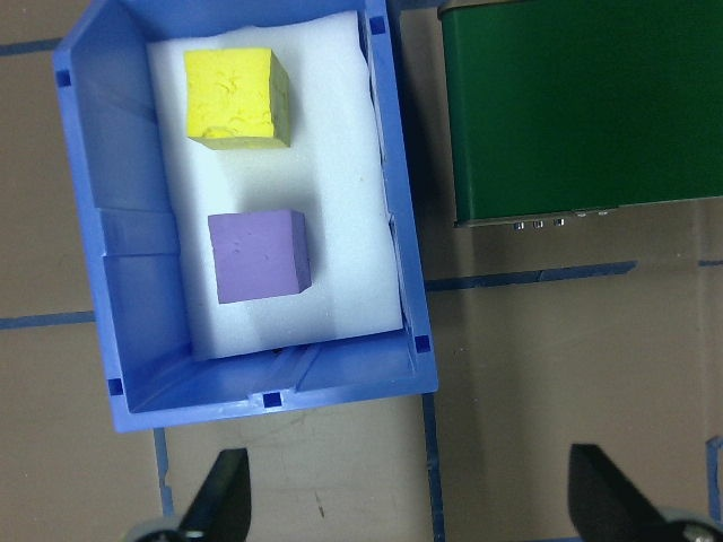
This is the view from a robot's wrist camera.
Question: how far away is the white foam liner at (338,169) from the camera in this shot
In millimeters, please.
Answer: The camera is 411 millimeters from the white foam liner at (338,169).

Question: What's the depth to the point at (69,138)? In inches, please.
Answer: Maybe 12.4 inches.

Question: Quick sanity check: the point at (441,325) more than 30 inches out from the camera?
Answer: nope

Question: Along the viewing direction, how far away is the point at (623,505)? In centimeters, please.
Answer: About 11.1 centimeters.

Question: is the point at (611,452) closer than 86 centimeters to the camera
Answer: yep

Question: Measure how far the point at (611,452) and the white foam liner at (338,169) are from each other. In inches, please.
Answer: About 13.1 inches.

